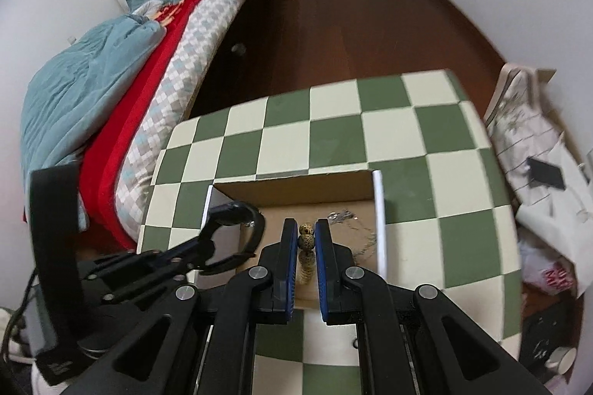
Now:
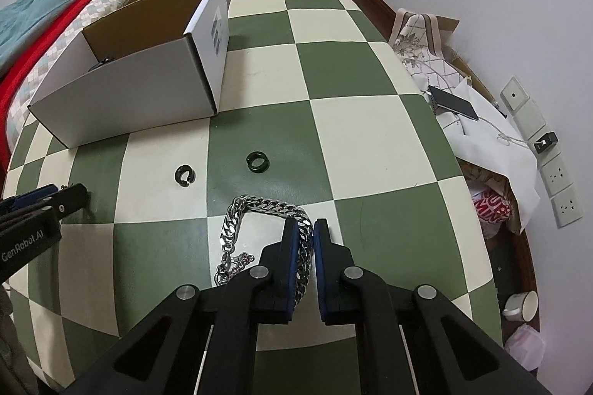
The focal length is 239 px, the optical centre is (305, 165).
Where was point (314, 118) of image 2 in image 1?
hidden
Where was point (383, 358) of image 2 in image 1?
on the gripper
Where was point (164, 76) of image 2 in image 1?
hidden
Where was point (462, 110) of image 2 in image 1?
[553, 180]
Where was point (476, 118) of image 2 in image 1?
[563, 188]
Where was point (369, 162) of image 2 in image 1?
hidden
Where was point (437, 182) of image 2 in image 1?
[501, 340]
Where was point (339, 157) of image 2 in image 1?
hidden
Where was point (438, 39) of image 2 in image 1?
[537, 93]
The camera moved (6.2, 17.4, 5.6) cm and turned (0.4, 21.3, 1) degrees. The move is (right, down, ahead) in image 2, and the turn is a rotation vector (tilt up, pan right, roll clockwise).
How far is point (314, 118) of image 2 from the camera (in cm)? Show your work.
Match in image 1: hidden, so can't triangulate
Depth by eye: about 16.2 cm
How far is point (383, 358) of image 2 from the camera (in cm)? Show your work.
Match in image 1: it moves with the camera, so can't triangulate
Depth by eye: about 3.9 cm
